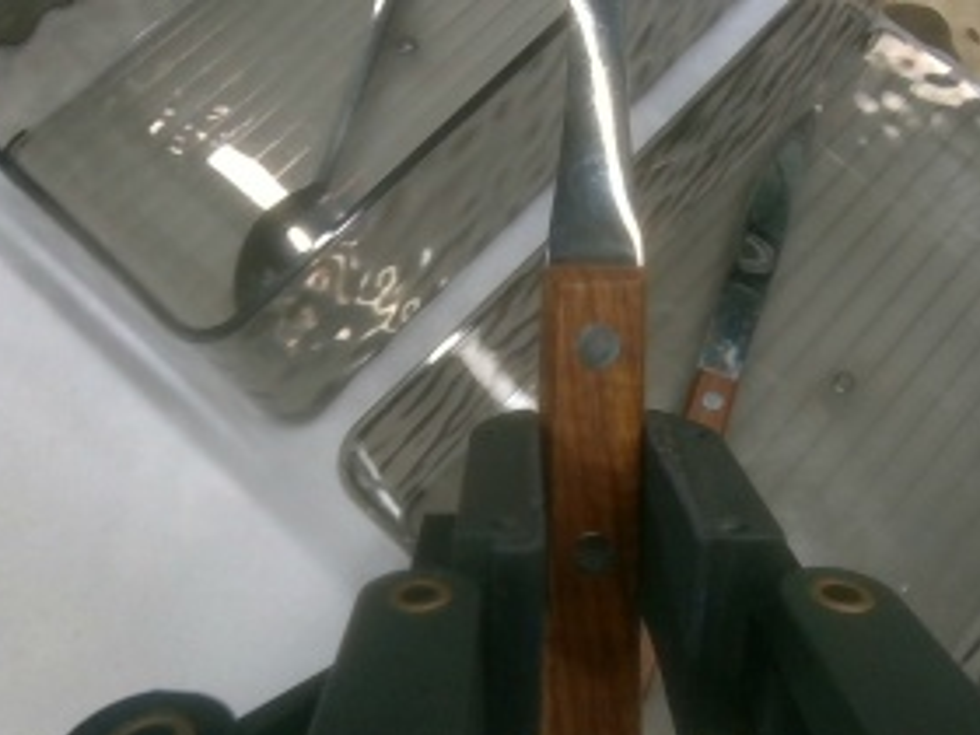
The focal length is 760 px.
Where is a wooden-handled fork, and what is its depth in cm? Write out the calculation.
Pixel: (589, 404)
Edge pixels: (541, 419), (643, 421)
Apparent size = sqrt((643 - 541)**2 + (421 - 419)**2) = 102 px
Real size ~ 1.2 cm
Distance = focal length * real size / apparent size = 760 * 1.2 / 102 = 8.9 cm
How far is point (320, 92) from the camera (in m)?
0.271
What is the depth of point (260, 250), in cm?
25.3
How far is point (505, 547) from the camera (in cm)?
7.1
